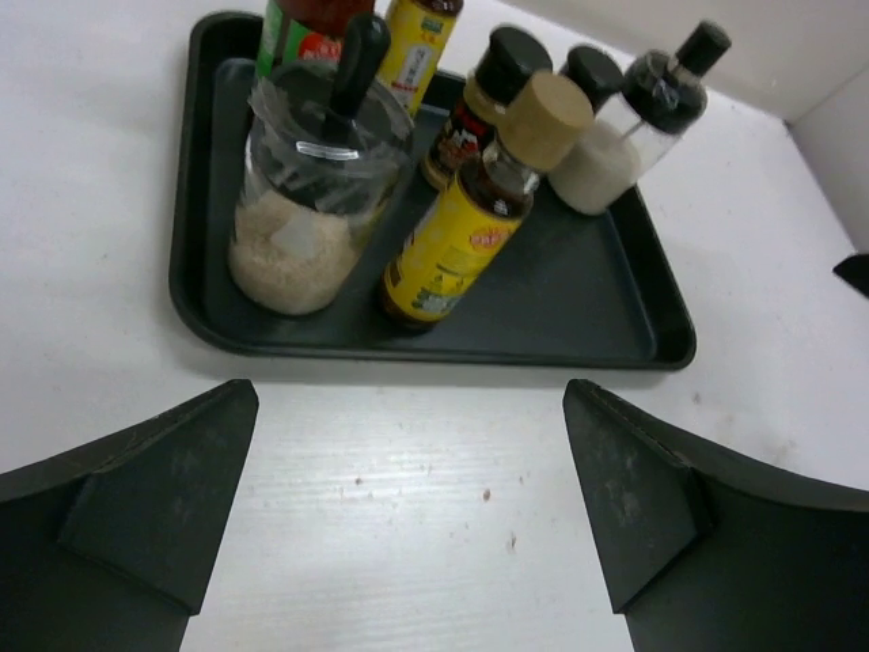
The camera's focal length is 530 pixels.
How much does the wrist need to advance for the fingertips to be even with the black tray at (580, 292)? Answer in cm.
Approximately 18 cm.

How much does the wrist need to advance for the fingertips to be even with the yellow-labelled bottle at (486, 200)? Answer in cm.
Approximately 10 cm.

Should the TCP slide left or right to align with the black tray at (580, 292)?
right

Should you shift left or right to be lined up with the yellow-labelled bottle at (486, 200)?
Right, no doubt.

